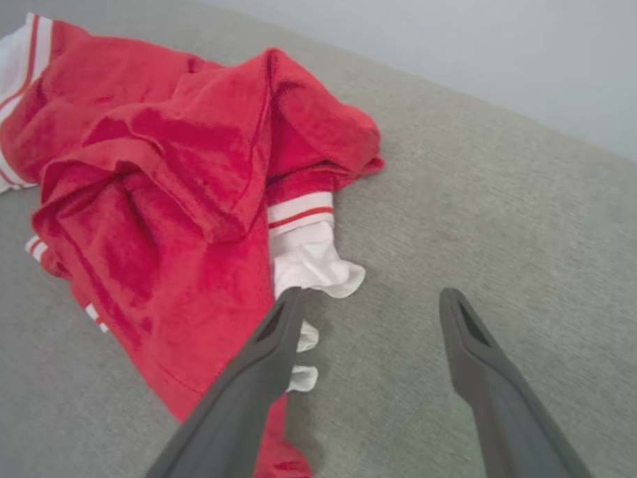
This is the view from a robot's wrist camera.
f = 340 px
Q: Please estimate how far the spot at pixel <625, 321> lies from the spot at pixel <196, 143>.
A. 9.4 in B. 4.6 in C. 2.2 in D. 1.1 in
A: A
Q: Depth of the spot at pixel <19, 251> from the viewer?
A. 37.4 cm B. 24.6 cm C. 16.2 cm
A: B
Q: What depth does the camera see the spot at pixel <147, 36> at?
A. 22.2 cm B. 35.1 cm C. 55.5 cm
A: B
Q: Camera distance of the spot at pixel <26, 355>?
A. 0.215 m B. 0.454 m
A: A
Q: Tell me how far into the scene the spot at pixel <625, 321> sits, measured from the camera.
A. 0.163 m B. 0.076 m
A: A
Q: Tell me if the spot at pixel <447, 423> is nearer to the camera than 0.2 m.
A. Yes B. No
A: A
